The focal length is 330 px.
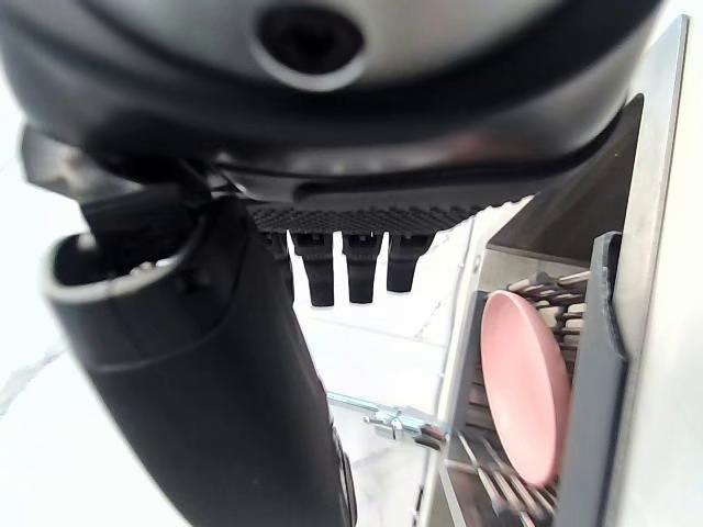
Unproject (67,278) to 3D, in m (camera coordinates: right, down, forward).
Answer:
(-0.044, 0.000, 0.051)

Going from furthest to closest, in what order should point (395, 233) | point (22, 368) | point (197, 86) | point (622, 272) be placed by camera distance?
point (22, 368)
point (622, 272)
point (395, 233)
point (197, 86)

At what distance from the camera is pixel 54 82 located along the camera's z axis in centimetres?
4.2

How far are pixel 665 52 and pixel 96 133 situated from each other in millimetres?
229

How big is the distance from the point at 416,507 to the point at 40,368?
0.725m

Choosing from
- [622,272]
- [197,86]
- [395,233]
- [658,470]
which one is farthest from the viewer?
[622,272]

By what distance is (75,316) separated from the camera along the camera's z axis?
4.8 cm

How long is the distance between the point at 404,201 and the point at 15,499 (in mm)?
896

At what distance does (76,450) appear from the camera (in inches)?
22.21

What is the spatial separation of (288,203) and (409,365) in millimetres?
598

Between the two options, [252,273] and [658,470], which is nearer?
[252,273]

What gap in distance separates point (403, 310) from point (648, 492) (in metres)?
0.501

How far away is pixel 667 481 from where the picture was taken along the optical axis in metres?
0.120

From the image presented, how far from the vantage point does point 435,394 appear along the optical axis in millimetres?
604

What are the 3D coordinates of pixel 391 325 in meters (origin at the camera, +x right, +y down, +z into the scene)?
(0.079, 0.095, 0.628)

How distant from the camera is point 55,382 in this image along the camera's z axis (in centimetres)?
59.1

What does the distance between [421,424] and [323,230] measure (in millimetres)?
491

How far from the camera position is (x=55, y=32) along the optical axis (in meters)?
0.037

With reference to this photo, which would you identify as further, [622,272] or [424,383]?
[424,383]

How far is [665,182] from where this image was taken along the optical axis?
0.144 metres

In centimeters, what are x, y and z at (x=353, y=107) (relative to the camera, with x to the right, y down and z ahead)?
(0.0, -2.4, 4.6)

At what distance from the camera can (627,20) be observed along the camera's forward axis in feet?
0.130

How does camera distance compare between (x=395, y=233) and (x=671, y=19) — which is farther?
(x=671, y=19)
